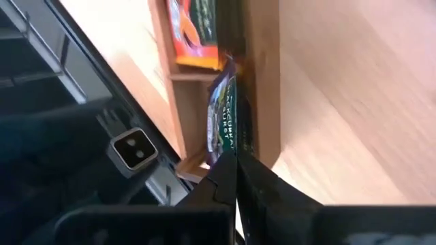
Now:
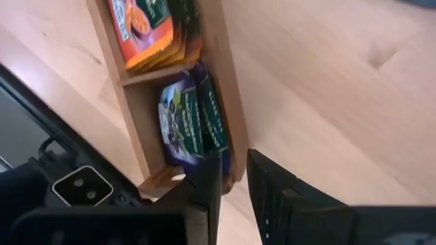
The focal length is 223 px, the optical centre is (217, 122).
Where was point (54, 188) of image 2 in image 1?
[113, 145]
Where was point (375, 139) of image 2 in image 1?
[413, 177]
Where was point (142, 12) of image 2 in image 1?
[195, 28]
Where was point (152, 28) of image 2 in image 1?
[202, 44]
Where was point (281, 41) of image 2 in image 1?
[336, 57]
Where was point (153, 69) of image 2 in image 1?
[200, 71]
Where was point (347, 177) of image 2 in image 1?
[371, 202]
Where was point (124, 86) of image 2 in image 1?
[172, 80]
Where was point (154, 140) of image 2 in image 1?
[193, 128]
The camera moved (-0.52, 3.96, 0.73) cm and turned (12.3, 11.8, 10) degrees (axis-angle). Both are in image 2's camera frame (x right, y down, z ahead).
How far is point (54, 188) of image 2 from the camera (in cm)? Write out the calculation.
Same point in image 1: (113, 145)
Lens distortion: small
Corrected for the turn = (113, 145) rotated by (-12.3, -11.8, -10) degrees = (53, 228)
Parallax in y = 228 - 188 = 40 px
Pixels from centre = 228 - 122 = 106 px
Depth = (focal length * move down - pixels from centre * move ahead) / parallax = (223 * 3.96 - 106 * 0.73) / 40 = (883.08 - 77.38) / 40 = 805.7 / 40 = 20.1 cm
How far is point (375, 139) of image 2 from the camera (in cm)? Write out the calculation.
Same point in image 1: (413, 177)
Lens distortion: small
Corrected for the turn = (413, 177) rotated by (-12.3, -11.8, -10) degrees = (361, 190)
Parallax in y = 190 - 139 = 51 px
Pixels from centre = 190 - 122 = 68 px
Depth = (focal length * move down - pixels from centre * move ahead) / parallax = (223 * 3.96 - 68 * 0.73) / 51 = (883.08 - 49.64) / 51 = 833.44 / 51 = 16.3 cm
